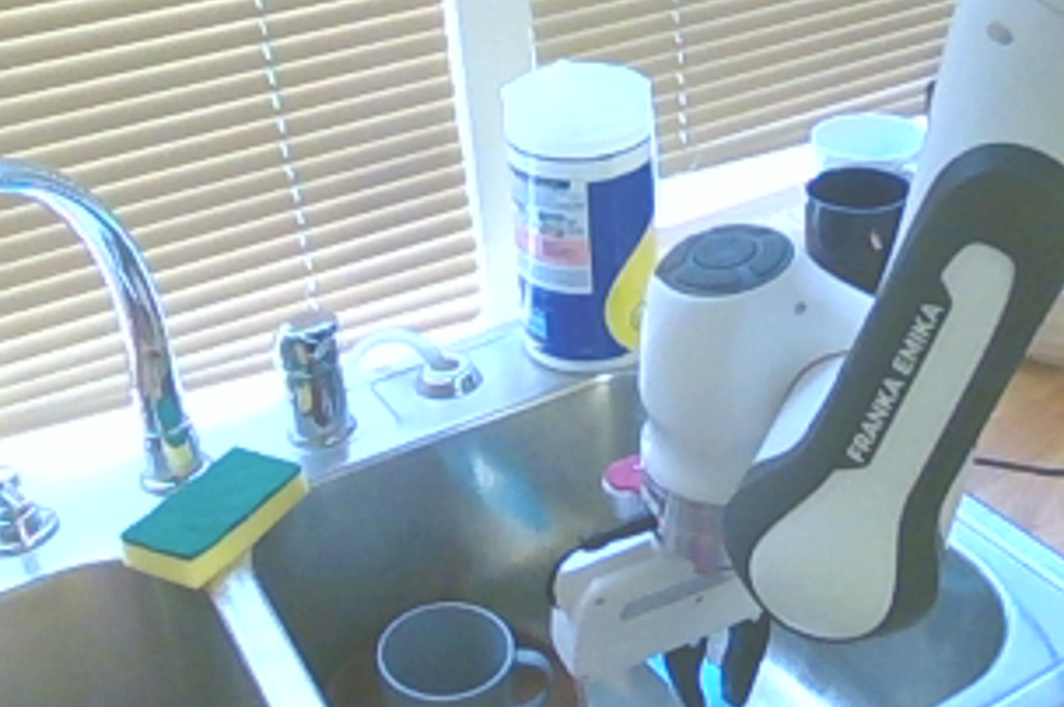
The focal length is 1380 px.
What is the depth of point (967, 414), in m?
0.536
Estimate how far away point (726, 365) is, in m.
0.668
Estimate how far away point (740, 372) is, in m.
0.669
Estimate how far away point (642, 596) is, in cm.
75.2
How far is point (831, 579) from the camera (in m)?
0.577
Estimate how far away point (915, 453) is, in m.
0.546
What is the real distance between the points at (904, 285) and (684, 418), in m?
0.199
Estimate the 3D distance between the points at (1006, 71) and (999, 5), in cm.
2.5
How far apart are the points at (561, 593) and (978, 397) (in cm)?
30.1
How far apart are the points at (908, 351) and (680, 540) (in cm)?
25.1
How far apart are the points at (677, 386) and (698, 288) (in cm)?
5.6
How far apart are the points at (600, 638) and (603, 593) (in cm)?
3.3
